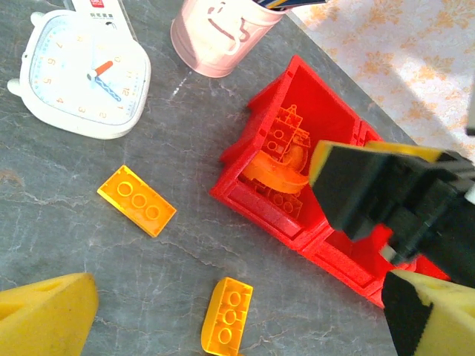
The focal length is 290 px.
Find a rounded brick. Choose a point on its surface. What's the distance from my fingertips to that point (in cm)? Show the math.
Where the fingertips would meet: pixel (237, 286), depth ≈ 9.4 cm
Rounded brick: pixel (226, 315), depth ≈ 26.5 cm
Ahead = object depth − fingertip depth = 26.5 − 9.4 = 17.1 cm
Right of the fingertips ≈ -0.8 cm
Down from the fingertips ≈ 9.0 cm
Total distance = √(ahead² + right² + down²) = √(17.1² + (-0.8)² + 9.0²) = 19.3 cm
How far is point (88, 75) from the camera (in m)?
0.239
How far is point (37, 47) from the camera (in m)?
0.218
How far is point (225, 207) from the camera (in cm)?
31.9
